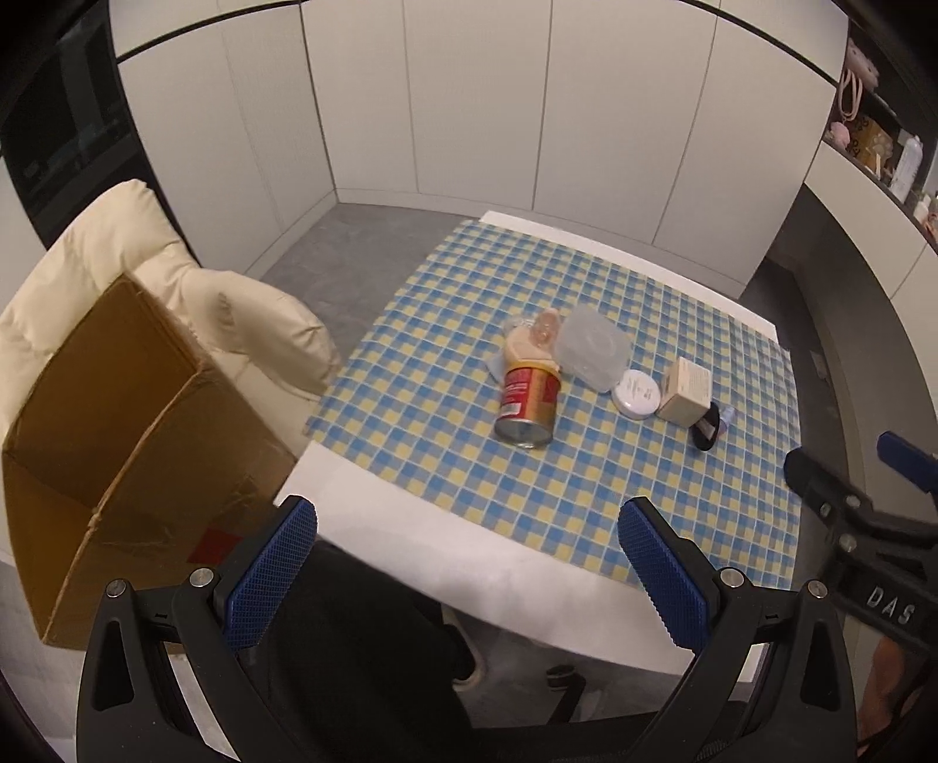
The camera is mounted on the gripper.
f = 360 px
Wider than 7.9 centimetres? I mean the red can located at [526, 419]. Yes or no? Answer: No.
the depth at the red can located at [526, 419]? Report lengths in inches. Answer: 11.8
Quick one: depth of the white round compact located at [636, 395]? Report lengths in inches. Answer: 14.0
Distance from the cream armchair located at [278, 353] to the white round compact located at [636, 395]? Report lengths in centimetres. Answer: 40.8
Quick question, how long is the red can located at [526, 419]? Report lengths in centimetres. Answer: 8.0
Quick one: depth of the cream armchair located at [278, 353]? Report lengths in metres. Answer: 0.384
